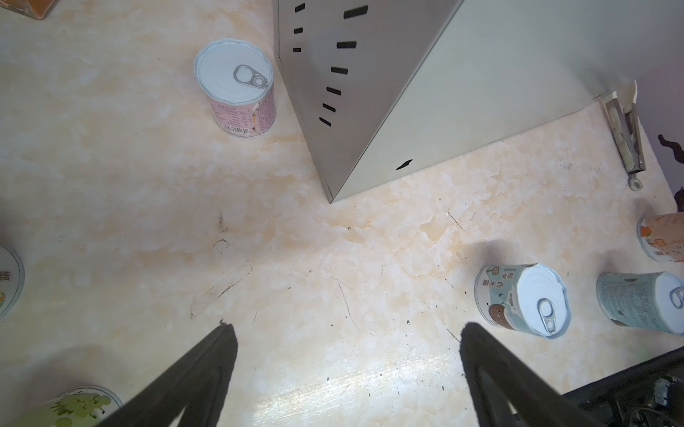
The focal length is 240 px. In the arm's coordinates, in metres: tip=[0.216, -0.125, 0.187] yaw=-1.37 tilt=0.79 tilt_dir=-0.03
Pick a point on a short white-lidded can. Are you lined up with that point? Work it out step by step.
Short white-lidded can: at (233, 68)
Where the gripper would land, going straight down: (307, 304)
Error right in the picture ~ -0.088 m
Error up in the picture ~ 0.217 m
Picture right, in the arm's axes = (cos(yaw), sin(yaw)) = (cos(-1.37), sin(-1.37)) = (0.199, -0.980)
Picture up, in the arm's axes = (-sin(yaw), cos(yaw)) = (0.980, 0.199)
Move = error right * picture right + error up * picture up = -0.088 * (0.199, -0.980) + 0.217 * (0.980, 0.199) = (0.195, 0.129) m
Goal = tip + move = (0.216, -0.125) + (0.195, 0.129) = (0.411, 0.004) m
Distance to move = sqrt(0.195**2 + 0.129**2) = 0.234 m
Lined up (within 0.02 m)? 0.234 >= 0.02, so no
